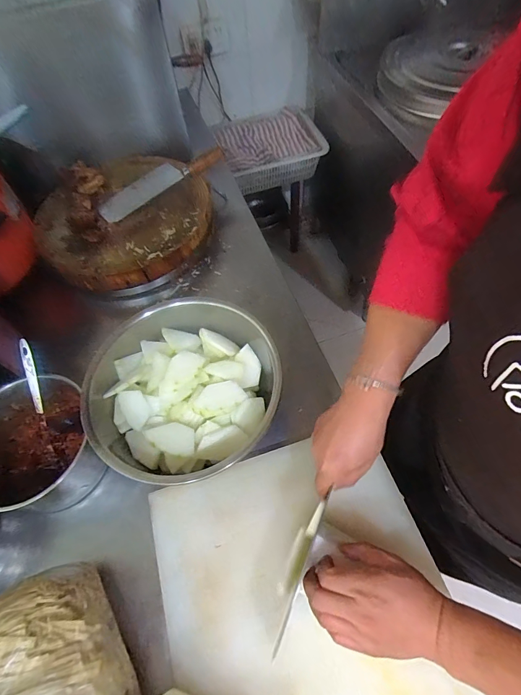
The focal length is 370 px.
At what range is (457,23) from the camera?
3.908 feet

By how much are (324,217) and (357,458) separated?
141.4 cm

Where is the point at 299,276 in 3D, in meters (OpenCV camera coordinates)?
(0.174, -0.318, 1.649)

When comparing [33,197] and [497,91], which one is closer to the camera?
[497,91]

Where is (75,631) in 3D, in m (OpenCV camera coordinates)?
(-0.199, 0.304, 0.394)

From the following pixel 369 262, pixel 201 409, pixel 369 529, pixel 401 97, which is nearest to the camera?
pixel 369 529

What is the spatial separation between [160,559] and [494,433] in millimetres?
437

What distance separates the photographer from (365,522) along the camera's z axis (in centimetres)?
50.1

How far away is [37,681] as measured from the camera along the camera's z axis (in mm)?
359

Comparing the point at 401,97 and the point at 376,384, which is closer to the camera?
the point at 376,384

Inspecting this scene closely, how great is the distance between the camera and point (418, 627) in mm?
361

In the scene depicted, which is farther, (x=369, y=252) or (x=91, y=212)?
(x=369, y=252)

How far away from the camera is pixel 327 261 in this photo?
1.656 m

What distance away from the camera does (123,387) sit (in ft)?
1.849

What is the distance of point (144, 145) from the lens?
4.159 ft

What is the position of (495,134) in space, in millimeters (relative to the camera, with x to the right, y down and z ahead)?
(179, -162, 279)

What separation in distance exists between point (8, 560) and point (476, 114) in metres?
0.782

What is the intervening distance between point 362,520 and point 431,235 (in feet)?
1.235

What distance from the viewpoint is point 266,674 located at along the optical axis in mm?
429

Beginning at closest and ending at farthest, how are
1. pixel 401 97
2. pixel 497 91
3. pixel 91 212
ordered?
pixel 497 91 → pixel 91 212 → pixel 401 97

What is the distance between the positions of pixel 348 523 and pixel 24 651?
38.6cm

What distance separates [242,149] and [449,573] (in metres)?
1.374

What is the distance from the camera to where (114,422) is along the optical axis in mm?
568
